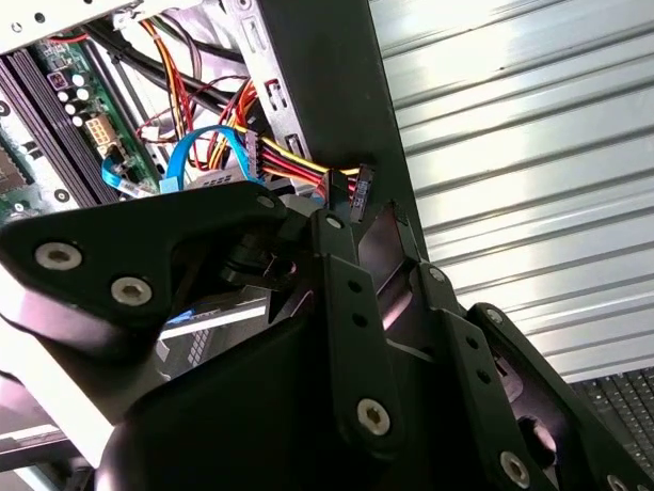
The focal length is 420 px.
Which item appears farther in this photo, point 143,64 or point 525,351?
point 143,64

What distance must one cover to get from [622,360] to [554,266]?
17.0 centimetres

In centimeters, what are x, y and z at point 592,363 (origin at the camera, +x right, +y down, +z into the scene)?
(30.4, 13.5, 47.6)

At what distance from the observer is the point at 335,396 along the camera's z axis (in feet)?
0.215

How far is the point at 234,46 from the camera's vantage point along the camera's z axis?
30.4cm

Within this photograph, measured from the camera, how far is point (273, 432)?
0.064m

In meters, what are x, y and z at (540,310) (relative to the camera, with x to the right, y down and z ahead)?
(0.224, 0.068, 0.438)

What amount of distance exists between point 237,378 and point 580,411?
7.8cm

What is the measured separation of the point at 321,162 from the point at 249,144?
0.030 m

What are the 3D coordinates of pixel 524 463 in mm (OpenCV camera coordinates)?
(33, 36, 70)

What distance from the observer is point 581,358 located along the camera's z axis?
0.472m

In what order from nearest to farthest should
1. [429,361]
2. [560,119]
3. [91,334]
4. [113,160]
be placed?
[91,334] → [429,361] → [113,160] → [560,119]

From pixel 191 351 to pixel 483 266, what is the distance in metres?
0.279

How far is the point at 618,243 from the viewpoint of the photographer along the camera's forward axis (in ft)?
1.295

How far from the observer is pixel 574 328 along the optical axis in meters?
0.449

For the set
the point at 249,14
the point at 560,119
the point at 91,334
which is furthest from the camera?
the point at 560,119

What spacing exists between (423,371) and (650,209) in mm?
400

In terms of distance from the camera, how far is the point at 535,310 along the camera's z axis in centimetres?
43.8

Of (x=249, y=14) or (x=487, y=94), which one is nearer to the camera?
(x=249, y=14)

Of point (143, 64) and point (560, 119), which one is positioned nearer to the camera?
point (143, 64)

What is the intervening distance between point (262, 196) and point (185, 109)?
0.555 feet

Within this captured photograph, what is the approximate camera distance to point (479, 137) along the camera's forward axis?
34.3 centimetres

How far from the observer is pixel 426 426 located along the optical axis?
7.7 centimetres
